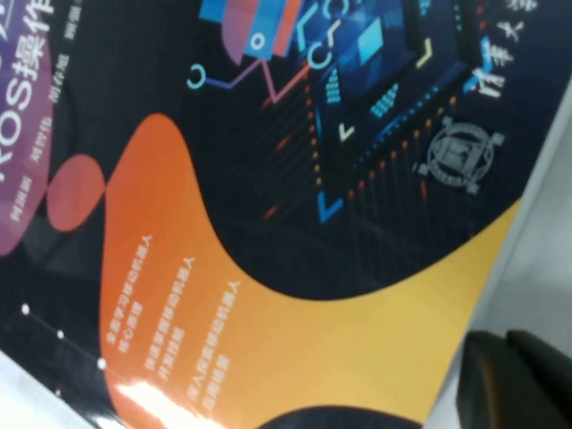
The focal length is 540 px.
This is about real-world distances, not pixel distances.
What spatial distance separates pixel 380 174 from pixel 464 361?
4.4cm

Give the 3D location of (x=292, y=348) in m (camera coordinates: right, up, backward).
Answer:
(0.002, -0.029, -0.131)

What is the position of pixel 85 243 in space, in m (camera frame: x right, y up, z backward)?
(-0.060, -0.005, -0.164)

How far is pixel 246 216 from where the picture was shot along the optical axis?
0.14 metres

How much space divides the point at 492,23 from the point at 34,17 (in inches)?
5.55

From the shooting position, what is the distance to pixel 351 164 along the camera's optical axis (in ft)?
0.41

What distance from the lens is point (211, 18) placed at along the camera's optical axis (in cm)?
14.2

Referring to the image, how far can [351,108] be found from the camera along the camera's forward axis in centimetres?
12.3

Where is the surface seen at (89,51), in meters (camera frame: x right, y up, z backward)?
(-0.058, 0.052, -0.164)

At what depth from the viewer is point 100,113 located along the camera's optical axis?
0.530ft

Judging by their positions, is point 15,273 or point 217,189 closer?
point 217,189

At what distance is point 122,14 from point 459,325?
124 mm

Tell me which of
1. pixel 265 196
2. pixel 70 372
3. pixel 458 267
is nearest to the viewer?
pixel 458 267

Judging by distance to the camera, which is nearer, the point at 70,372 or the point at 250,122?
the point at 250,122

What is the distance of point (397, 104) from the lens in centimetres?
11.9

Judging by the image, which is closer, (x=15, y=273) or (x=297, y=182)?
(x=297, y=182)

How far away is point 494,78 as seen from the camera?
0.357 ft

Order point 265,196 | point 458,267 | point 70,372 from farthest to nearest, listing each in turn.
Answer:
point 70,372 > point 265,196 > point 458,267

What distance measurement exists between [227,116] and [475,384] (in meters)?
0.09

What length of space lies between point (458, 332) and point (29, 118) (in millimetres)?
145

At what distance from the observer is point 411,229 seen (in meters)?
0.12

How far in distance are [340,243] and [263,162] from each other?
29mm

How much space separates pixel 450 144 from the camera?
0.370ft
